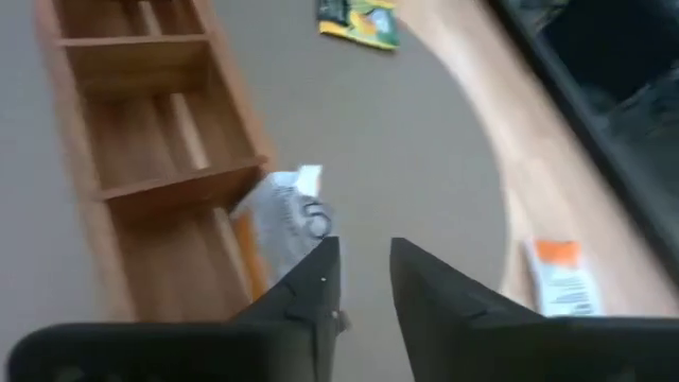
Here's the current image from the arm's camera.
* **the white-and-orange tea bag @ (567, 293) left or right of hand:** right
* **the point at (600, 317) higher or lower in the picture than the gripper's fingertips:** lower
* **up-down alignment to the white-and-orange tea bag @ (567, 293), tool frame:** 11.1 cm down
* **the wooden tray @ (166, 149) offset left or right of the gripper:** 10.5 cm to the left
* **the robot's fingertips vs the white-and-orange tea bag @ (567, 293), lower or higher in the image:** higher
